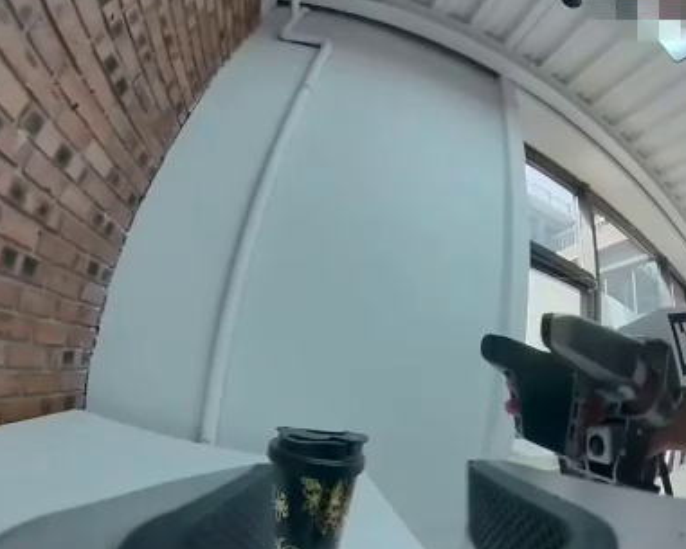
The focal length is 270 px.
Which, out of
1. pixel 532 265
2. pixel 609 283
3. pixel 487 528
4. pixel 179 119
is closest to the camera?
pixel 487 528

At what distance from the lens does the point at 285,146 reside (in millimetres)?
900

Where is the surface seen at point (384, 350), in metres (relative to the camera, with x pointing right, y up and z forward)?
(0.120, -0.218, 0.759)

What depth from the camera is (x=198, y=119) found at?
35.55 inches

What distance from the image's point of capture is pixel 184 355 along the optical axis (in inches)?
26.28

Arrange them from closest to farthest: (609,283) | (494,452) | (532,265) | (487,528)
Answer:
1. (487,528)
2. (494,452)
3. (532,265)
4. (609,283)

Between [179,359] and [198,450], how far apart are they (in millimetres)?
255

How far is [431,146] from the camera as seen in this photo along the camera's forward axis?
3.357 feet

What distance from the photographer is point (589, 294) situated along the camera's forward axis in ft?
4.459

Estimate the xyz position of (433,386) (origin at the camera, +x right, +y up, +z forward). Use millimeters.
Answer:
(274, -334, 746)

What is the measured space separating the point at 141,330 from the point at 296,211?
56.8cm

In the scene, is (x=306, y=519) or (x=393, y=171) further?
(x=393, y=171)

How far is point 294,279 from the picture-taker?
30.82 inches

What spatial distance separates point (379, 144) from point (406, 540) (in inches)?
44.34

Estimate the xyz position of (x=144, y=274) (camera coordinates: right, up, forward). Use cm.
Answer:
(-57.7, 2.1, 71.8)

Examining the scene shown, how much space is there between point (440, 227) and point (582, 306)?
1318 mm

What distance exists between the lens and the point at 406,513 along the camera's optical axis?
0.608 metres

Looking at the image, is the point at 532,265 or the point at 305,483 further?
the point at 532,265

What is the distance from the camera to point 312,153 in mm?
920

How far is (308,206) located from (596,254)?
1.885 metres

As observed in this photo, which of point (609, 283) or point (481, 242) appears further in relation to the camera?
point (609, 283)

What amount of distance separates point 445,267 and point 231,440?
33.02 inches

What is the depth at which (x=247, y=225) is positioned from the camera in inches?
31.18
